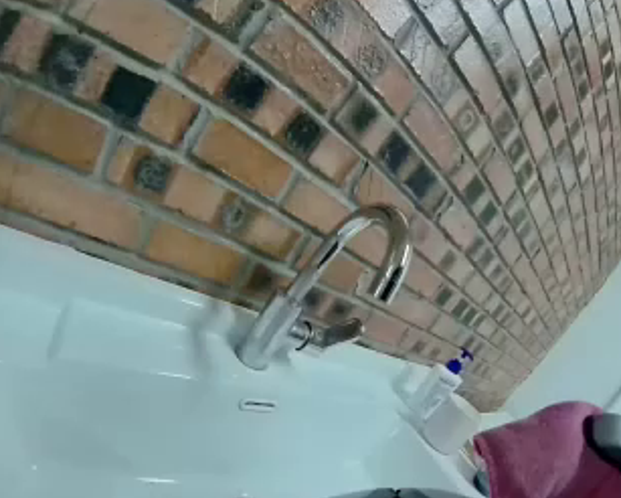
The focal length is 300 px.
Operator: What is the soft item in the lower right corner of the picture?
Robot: It is a pink cloth that looks like a towel.
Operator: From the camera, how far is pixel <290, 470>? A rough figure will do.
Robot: 317 millimeters
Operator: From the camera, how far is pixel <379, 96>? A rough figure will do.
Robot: 378 millimeters
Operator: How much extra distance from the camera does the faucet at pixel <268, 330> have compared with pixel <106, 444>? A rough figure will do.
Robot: 157 millimeters
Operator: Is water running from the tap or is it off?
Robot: The tap appears to be off, with no water coming out.
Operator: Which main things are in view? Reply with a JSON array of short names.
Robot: ["faucet", "sink", "tiled wall", "pump bottle", "white container", "pink cloth"]
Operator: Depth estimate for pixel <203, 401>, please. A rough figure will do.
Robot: 314 millimeters
